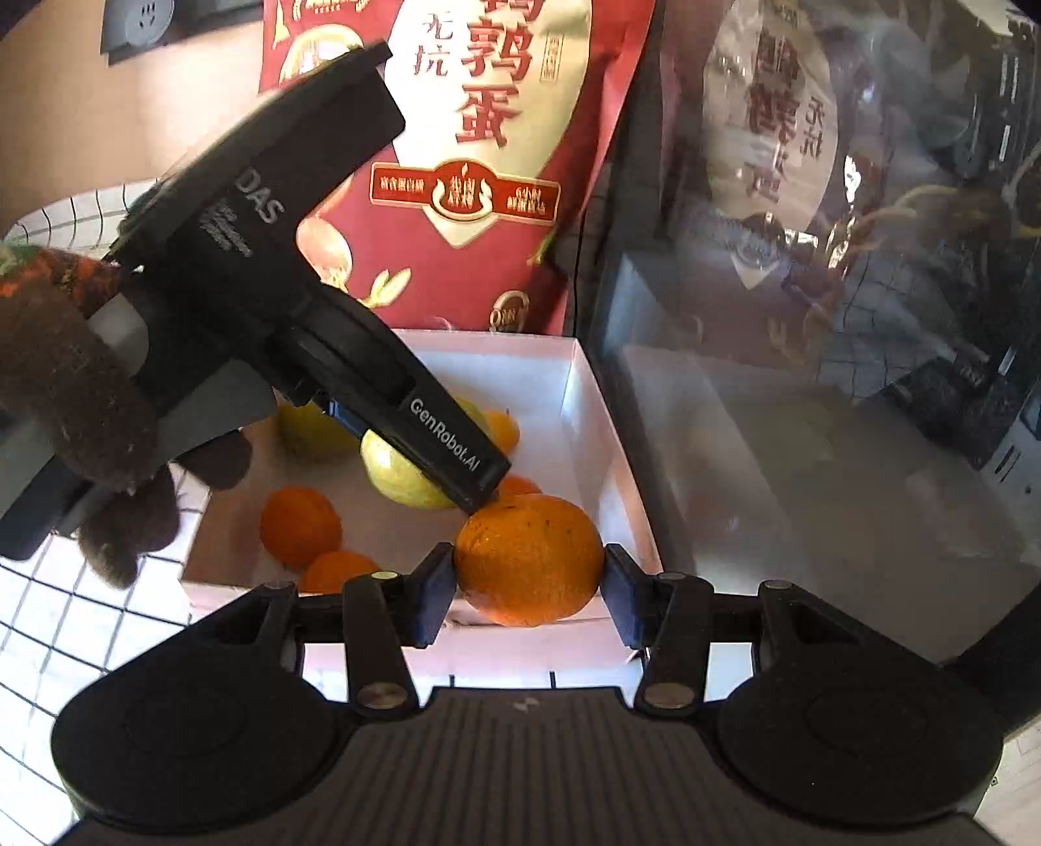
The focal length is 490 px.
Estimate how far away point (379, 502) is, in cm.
27.2
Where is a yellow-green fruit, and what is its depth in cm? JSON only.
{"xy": [395, 477], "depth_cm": 21.6}
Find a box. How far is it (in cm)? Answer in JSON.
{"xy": [569, 450], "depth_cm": 32.8}
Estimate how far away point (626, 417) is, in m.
0.29
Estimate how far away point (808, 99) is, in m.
0.14
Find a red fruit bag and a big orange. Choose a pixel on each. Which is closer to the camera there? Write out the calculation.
Red fruit bag: pixel (507, 92), depth ~ 22.5 cm
Big orange: pixel (529, 553), depth ~ 11.6 cm
Depths: 11.6 < 22.5
Closer to the camera: big orange
